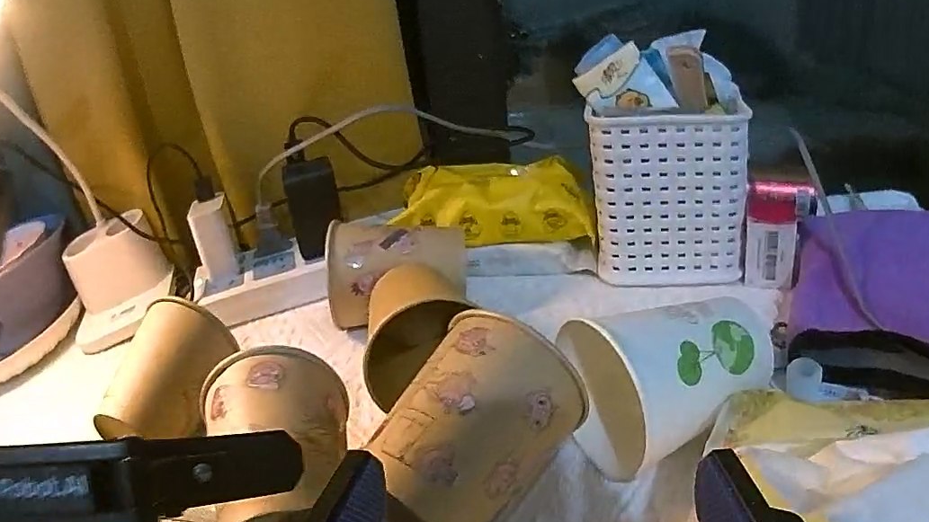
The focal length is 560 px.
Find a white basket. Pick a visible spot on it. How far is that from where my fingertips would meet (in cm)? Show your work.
Where the fingertips would meet: pixel (544, 463), depth ≈ 12.9 cm
White basket: pixel (669, 174), depth ≈ 32.3 cm
Ahead = object depth - fingertip depth = 32.3 - 12.9 = 19.4 cm
Right of the fingertips ≈ 7.7 cm
Down from the fingertips ≈ -11.9 cm
Distance = √(ahead² + right² + down²) = √(19.4² + 7.7² + (-11.9)²) = 24.0 cm
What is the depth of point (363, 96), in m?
0.38
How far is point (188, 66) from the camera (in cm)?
32.9
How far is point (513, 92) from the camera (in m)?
0.45
